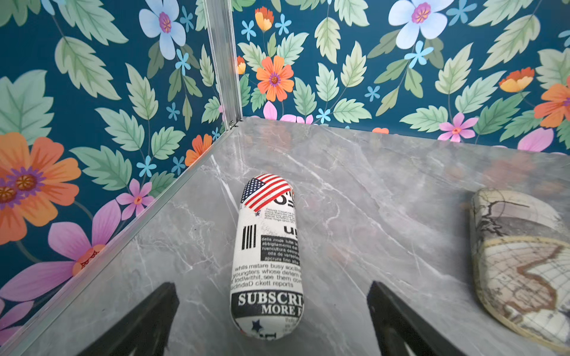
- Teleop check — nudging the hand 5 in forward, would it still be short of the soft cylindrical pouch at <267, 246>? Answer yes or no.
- no
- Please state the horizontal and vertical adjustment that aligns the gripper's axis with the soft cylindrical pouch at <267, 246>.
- left by 0.3 in, down by 1.5 in
